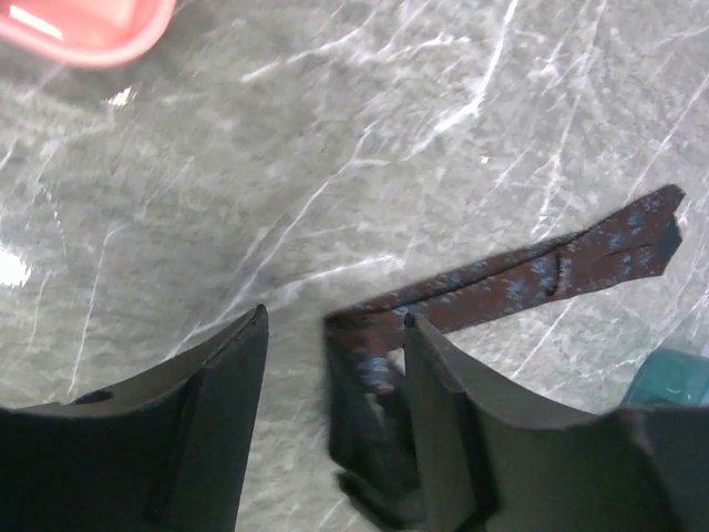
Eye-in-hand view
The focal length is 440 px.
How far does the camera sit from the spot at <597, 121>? 0.403 m
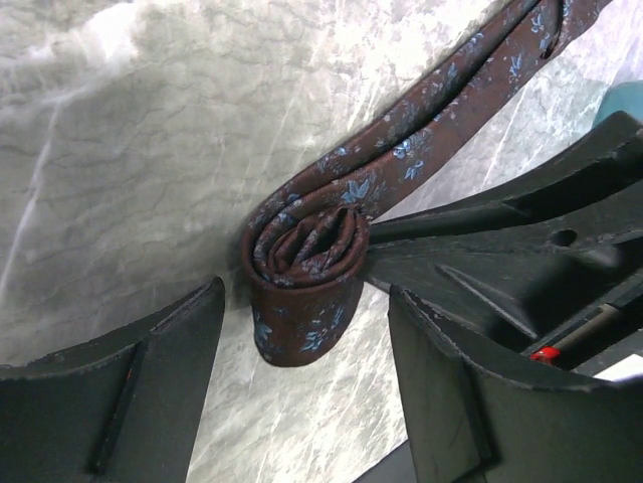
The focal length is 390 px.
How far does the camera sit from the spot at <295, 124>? 0.156 m
